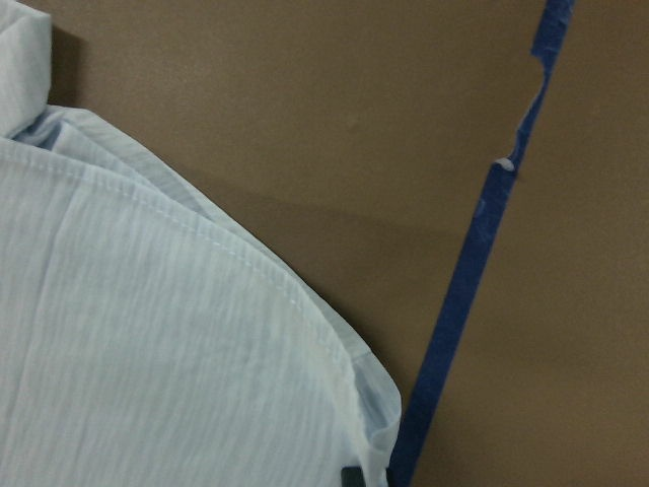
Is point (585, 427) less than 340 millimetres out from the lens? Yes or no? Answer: yes
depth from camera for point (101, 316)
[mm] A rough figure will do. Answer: 184
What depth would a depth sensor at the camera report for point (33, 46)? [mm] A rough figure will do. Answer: 190
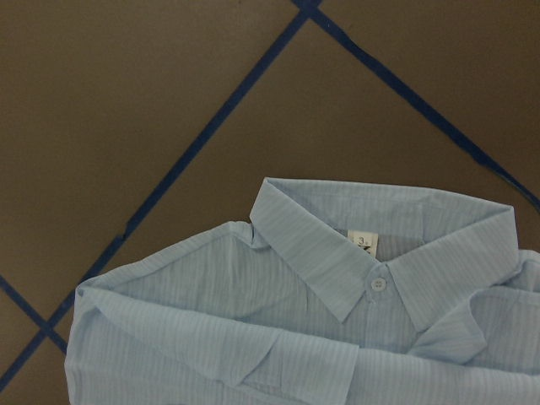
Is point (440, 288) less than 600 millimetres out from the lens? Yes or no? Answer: yes
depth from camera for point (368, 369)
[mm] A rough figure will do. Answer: 336
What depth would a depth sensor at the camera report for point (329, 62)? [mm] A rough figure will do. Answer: 335
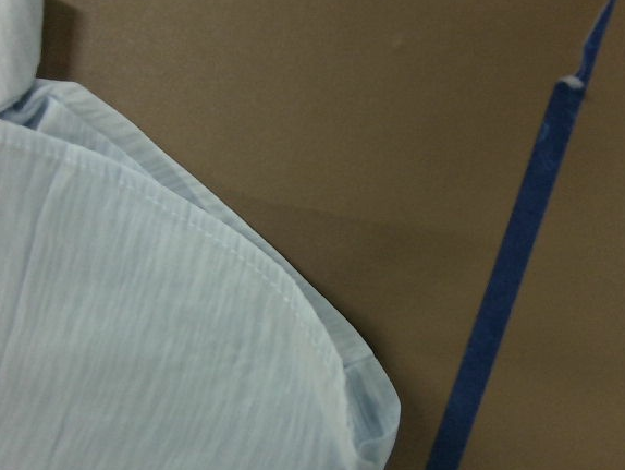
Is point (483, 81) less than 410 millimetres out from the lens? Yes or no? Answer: yes
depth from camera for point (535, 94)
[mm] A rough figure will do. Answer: 168
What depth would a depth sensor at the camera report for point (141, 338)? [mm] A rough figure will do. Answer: 179
